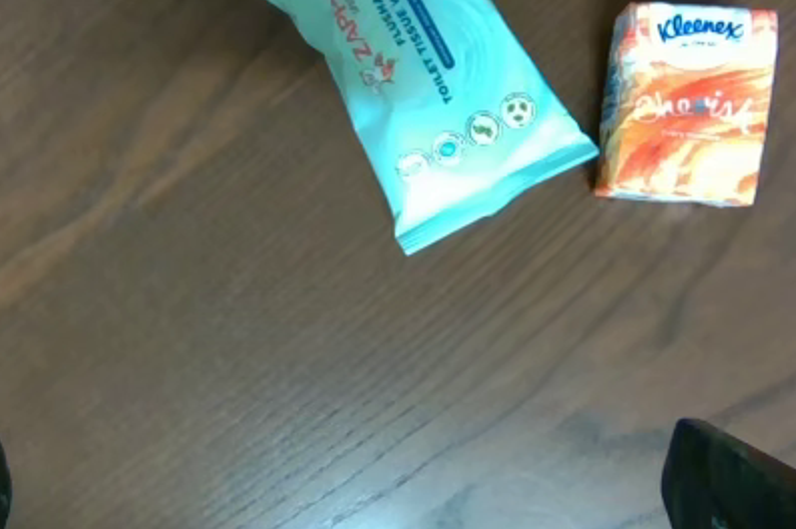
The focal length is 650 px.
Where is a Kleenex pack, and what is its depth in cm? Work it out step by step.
Position in the image: (690, 105)
Endpoints: (679, 202), (696, 6)
Apparent size = sqrt((696 - 679)^2 + (202 - 6)^2) = 197 px
Actual size: about 7.3 cm
Depth = focal length * actual size / apparent size = 650 * 7.3 / 197 = 24.1 cm
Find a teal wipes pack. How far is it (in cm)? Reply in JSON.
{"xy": [422, 67], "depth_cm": 25.0}
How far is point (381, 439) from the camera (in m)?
0.277
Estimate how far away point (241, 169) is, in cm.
28.6
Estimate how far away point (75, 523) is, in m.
0.289
